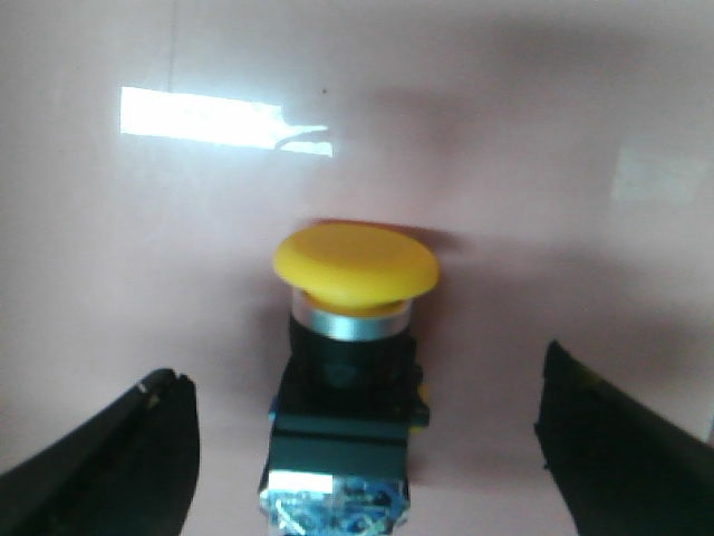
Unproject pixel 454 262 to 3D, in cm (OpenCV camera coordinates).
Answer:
(2.8, 0.2, 15.1)

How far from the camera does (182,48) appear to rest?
0.137 metres

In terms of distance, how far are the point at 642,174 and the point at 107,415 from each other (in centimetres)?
13.6

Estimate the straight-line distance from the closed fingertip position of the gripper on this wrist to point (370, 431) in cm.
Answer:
1.5

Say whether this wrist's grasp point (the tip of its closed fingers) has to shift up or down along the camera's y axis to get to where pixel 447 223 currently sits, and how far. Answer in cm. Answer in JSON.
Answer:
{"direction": "up", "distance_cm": 4.0}

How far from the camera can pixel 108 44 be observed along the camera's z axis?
0.137m

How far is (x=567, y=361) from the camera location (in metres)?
0.111

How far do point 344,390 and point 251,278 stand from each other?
4.4 centimetres

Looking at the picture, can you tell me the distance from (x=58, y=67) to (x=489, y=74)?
0.354ft

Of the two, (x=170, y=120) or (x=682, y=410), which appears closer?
(x=170, y=120)

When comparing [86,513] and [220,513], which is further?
[220,513]

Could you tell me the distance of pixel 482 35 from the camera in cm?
13.6

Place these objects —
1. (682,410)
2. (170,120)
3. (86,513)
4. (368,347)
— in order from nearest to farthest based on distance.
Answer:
(86,513) < (368,347) < (170,120) < (682,410)

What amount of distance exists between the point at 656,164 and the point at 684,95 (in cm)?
1.8

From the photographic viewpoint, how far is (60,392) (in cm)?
16.1

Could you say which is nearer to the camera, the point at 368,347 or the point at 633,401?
the point at 633,401

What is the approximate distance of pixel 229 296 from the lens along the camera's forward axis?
0.504 ft

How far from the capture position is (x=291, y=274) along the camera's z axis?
12.1 centimetres

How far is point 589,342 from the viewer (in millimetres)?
157

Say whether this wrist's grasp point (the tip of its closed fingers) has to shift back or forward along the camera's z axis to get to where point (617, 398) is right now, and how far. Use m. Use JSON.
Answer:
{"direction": "back", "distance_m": 0.023}

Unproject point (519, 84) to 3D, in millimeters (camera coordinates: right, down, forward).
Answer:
(42, -43, 139)

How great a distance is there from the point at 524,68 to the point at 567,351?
0.257 ft

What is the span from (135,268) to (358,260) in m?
0.069

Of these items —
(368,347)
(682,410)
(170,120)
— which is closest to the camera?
(368,347)

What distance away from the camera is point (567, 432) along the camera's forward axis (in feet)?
0.334

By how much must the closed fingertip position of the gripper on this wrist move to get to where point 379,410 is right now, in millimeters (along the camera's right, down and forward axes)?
(3, 5, 13)

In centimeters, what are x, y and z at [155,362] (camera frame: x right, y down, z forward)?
(-5.7, 3.1, 15.9)
